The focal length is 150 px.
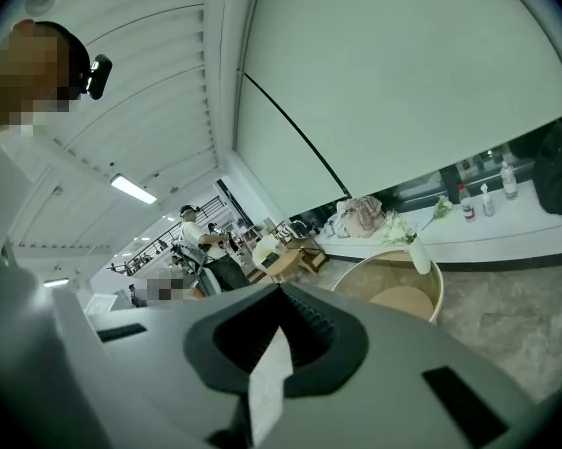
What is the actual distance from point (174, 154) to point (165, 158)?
0.18m

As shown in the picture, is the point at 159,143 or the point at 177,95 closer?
the point at 177,95

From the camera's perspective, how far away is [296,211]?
259.6cm

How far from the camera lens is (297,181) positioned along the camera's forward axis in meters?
1.96

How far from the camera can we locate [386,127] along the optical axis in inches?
29.06

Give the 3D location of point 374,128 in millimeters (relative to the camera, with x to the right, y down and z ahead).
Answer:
(638, -638, 804)

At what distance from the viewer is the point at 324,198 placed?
5.739ft

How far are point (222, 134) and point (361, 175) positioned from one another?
2.39 metres

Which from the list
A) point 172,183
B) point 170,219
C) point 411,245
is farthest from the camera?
point 170,219

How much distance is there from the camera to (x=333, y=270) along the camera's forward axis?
6.360ft

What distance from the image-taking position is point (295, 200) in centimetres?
236.2

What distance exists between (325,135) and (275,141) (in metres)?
0.80

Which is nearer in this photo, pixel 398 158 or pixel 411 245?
pixel 411 245

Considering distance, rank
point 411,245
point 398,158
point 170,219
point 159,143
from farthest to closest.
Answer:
point 170,219 > point 159,143 > point 398,158 > point 411,245

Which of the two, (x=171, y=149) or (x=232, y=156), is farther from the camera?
(x=232, y=156)

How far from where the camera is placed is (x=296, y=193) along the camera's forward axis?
220.5 centimetres

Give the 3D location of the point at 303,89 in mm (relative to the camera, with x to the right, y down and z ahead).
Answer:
(189, -1111, 962)

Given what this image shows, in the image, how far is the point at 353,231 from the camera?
1353 millimetres

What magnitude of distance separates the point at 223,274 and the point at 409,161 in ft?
6.87

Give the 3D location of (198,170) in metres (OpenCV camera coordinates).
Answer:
(-2.036, -1.297, 3.289)

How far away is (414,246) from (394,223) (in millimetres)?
153

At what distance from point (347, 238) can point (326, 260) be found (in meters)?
0.83

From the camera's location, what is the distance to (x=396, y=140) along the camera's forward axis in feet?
2.44
